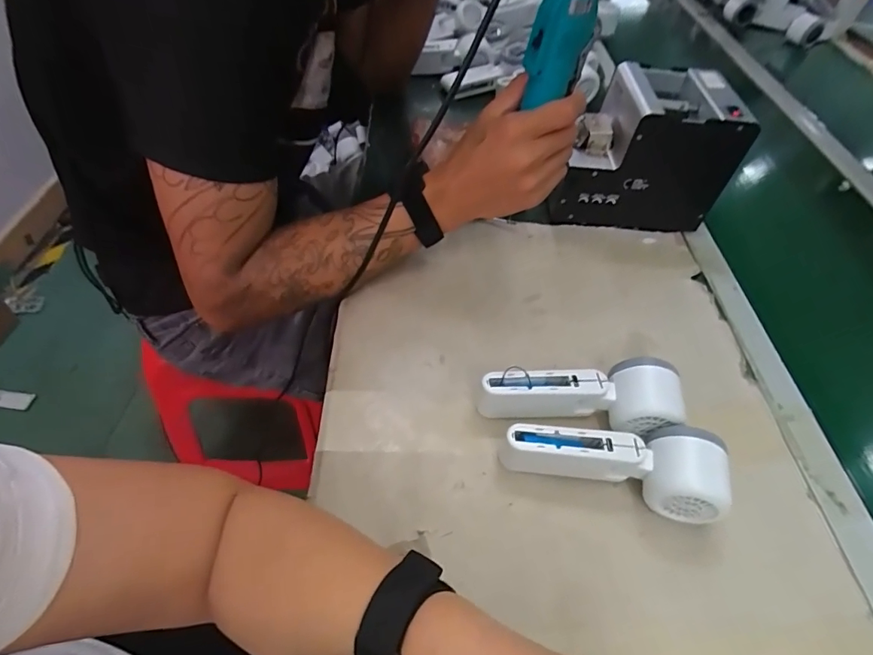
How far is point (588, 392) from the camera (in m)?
0.371
